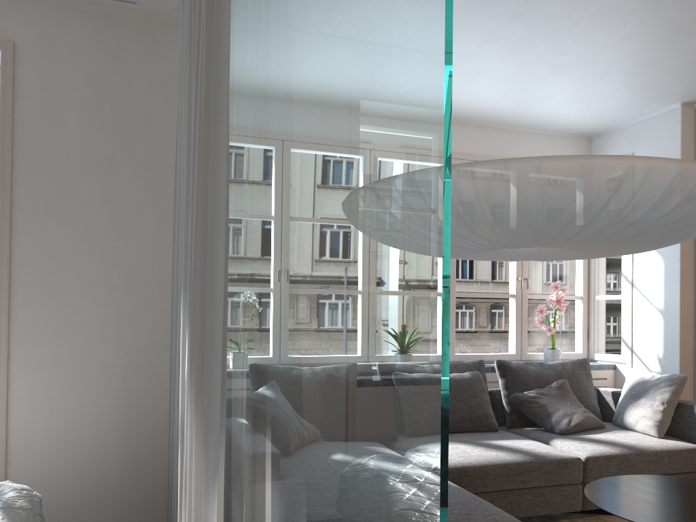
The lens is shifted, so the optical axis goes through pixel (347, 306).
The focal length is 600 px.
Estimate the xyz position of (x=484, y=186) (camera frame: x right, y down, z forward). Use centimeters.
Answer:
(39, -35, 173)

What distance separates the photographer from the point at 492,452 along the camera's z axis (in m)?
3.40

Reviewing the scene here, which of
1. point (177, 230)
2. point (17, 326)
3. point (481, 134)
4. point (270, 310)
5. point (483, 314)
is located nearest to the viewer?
point (270, 310)

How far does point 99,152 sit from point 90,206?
11.3 inches

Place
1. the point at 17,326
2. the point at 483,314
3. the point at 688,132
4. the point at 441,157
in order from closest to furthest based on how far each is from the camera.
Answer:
the point at 441,157
the point at 17,326
the point at 688,132
the point at 483,314

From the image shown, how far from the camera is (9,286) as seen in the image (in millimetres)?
2995

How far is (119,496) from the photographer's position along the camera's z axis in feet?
10.3

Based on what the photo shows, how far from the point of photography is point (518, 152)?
16.7 ft

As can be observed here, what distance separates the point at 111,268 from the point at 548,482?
2638 mm

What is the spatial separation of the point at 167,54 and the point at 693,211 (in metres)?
2.70

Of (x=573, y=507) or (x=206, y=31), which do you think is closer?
(x=206, y=31)

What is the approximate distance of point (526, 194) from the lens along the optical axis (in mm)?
1711

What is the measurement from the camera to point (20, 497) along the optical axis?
224 centimetres

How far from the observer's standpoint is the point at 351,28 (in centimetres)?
84

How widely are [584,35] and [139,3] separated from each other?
2418mm

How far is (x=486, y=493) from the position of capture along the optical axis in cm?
323

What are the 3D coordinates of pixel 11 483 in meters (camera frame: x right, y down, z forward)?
(-1.33, 0.70, 2.37)

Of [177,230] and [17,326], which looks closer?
[177,230]

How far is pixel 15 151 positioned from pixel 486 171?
2.46m

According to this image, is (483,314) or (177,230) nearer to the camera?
(177,230)

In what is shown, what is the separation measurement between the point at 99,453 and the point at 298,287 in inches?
97.7

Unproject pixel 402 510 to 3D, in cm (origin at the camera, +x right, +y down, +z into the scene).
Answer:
(6, 22, 65)

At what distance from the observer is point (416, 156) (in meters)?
0.63
